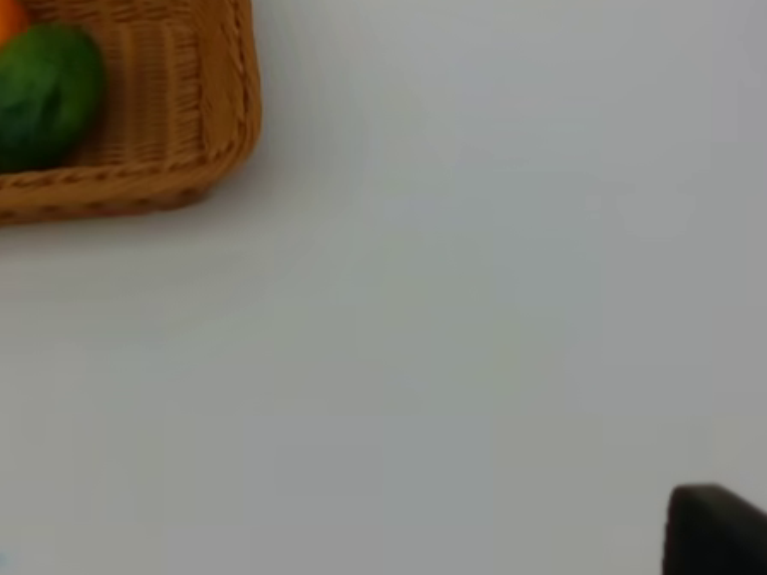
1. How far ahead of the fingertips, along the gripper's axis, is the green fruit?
42.8 centimeters
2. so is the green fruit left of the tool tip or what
yes
